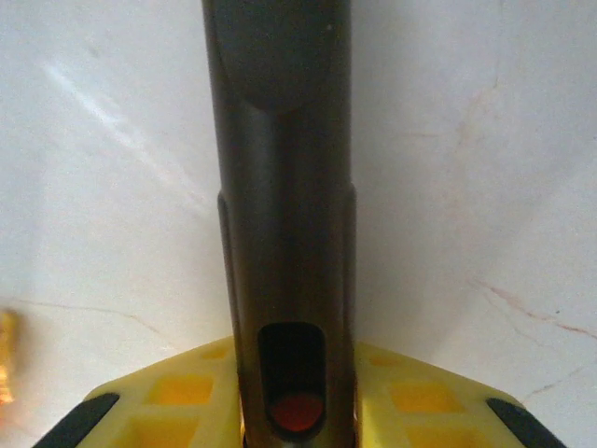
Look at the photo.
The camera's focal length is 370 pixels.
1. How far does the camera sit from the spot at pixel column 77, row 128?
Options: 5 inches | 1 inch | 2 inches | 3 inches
3 inches
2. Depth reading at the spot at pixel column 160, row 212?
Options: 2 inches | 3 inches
3 inches
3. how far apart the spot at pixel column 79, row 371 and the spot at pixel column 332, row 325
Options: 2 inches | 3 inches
3 inches
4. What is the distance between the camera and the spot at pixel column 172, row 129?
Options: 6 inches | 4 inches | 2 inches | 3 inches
3 inches
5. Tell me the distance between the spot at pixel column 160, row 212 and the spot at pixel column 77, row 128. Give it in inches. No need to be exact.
1 inch
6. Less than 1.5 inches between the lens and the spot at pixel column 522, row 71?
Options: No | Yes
No
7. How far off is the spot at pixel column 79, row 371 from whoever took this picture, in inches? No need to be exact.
4 inches
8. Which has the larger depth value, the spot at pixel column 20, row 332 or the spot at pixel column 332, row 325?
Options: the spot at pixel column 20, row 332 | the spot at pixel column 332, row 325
the spot at pixel column 20, row 332
